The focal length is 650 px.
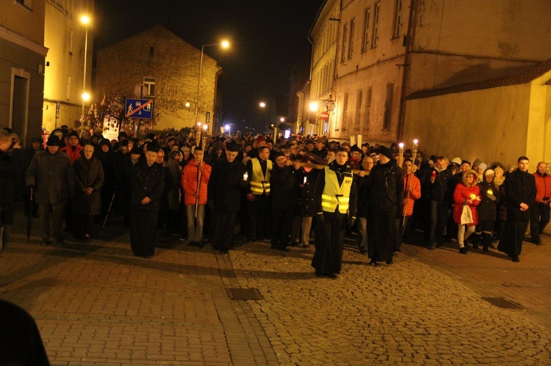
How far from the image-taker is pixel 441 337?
720cm

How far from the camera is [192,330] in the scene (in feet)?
22.5

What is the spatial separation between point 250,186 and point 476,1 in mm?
16698

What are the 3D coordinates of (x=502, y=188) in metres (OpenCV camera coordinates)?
(4.70, 0.12, 13.46)

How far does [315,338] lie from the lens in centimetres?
701

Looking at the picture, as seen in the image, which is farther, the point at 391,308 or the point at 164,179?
the point at 164,179

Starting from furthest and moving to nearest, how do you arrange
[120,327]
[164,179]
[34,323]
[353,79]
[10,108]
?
[353,79]
[10,108]
[164,179]
[120,327]
[34,323]

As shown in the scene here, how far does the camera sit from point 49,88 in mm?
30891

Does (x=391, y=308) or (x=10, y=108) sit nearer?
(x=391, y=308)

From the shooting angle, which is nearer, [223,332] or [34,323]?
[34,323]

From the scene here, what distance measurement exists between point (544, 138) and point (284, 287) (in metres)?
9.46

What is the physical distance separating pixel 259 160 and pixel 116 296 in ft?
17.1

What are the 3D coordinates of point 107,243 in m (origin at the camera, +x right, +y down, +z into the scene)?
(-3.01, 1.09, 11.69)

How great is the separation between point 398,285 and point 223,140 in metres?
13.0

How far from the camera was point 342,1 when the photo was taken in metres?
40.3

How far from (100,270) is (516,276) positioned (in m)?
6.90

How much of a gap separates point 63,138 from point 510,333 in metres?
11.2

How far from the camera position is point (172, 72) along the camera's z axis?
55.2 m

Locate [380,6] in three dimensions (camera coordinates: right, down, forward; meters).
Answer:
(4.92, -8.22, 30.36)

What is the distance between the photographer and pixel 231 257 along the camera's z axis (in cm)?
1138

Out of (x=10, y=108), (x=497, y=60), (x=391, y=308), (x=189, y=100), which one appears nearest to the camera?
(x=391, y=308)

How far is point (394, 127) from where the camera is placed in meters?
26.0

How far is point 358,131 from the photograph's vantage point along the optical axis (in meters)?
33.2
